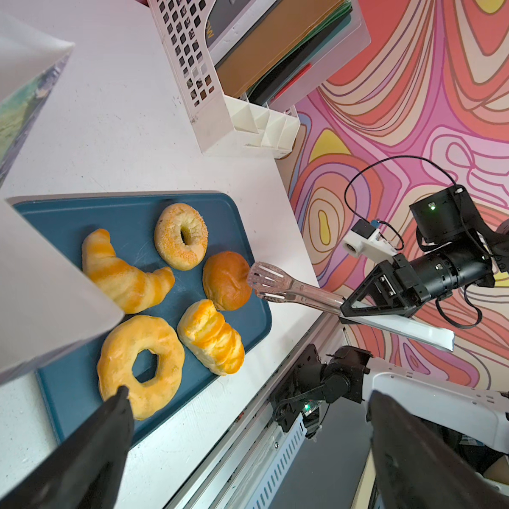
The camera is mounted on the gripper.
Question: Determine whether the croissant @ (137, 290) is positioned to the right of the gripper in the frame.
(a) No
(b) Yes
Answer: a

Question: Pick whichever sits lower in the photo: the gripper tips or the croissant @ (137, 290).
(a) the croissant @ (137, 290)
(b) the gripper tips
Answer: b

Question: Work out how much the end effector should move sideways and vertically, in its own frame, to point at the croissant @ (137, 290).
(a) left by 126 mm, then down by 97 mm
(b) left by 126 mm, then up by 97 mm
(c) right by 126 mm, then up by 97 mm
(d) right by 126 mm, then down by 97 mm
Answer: a

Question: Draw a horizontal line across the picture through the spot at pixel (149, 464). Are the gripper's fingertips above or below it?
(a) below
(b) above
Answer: b

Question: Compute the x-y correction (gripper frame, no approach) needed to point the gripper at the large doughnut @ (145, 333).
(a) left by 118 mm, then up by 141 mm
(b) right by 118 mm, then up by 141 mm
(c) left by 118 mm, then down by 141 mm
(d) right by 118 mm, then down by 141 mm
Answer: c

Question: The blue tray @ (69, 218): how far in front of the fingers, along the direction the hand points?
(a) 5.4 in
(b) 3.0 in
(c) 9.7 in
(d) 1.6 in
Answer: c

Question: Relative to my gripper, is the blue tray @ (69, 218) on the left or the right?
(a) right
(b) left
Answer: b

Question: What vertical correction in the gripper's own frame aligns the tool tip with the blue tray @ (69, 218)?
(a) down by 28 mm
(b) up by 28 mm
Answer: a

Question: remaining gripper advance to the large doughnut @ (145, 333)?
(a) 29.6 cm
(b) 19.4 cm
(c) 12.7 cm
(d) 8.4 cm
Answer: b

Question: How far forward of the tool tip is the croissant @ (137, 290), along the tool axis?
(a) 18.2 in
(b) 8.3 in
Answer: b

